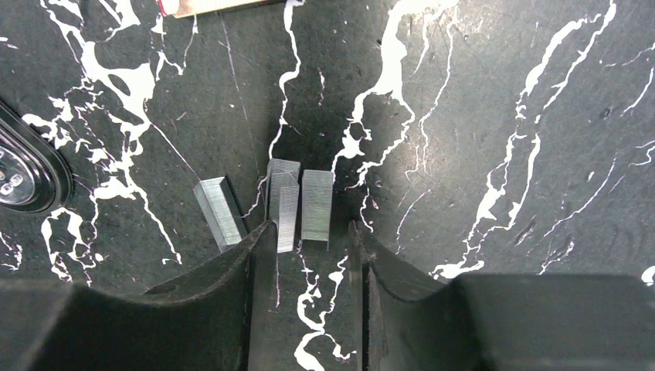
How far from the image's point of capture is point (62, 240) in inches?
6.61

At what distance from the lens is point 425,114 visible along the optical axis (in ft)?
0.422

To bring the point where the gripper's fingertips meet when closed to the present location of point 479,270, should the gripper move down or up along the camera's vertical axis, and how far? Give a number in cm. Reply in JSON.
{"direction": "down", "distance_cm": 2.2}

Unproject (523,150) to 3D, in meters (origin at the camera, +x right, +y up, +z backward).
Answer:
(0.078, 0.015, -0.133)

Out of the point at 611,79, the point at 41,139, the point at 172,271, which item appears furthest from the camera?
the point at 172,271

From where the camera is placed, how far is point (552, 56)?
0.117m

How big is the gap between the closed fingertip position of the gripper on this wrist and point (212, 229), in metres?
0.045

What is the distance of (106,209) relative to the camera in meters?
0.157

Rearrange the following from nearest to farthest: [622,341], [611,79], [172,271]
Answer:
[622,341]
[611,79]
[172,271]

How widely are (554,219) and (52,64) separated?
0.216m

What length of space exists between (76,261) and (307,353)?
13.6 cm

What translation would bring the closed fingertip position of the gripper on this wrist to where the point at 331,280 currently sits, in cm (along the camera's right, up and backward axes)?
(1.0, -2.9, -2.1)

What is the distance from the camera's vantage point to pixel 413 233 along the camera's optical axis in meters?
0.154

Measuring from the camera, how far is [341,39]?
118 millimetres

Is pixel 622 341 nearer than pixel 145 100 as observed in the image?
Yes

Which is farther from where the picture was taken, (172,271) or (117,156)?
(172,271)

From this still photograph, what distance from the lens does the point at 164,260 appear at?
0.558ft

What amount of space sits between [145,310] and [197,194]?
112 mm

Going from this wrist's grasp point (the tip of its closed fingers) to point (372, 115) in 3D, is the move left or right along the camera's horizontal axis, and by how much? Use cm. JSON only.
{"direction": "right", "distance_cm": 2.5}

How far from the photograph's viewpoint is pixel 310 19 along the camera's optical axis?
0.379ft

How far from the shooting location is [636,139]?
5.07 inches

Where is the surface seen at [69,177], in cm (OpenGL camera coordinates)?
(-11.5, 0.5, -14.8)

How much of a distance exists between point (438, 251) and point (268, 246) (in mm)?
82

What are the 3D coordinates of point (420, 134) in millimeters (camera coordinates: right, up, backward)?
(37, 22, -132)

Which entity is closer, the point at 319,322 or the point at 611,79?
the point at 611,79

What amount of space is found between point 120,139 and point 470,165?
0.147 meters

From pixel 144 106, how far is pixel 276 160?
0.056 metres
